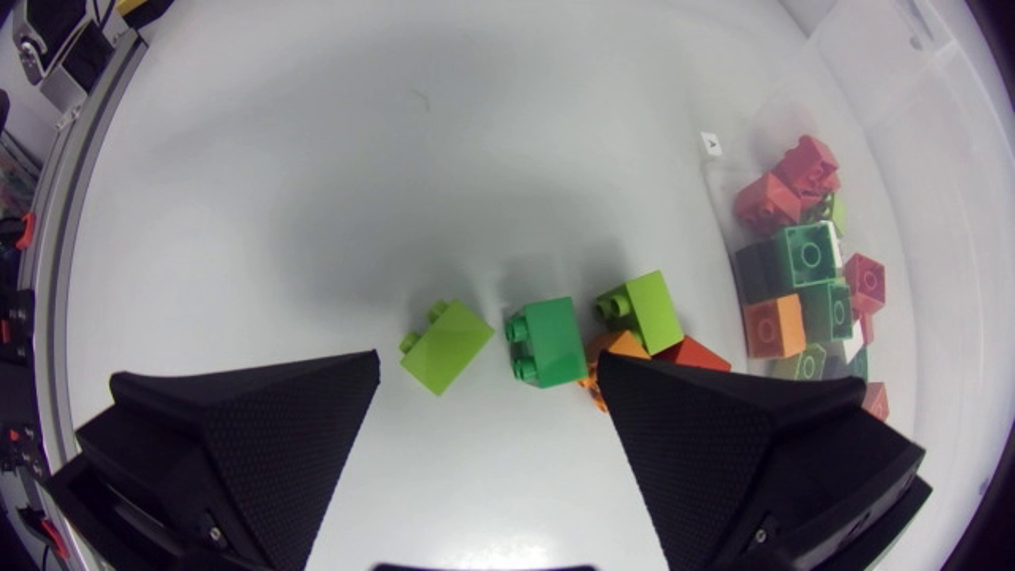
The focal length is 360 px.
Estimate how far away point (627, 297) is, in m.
0.139
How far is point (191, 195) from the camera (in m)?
0.158
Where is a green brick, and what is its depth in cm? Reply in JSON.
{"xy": [541, 327], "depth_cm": 12.9}
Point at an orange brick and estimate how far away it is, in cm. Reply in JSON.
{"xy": [773, 318], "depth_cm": 14.3}
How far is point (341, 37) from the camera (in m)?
0.195
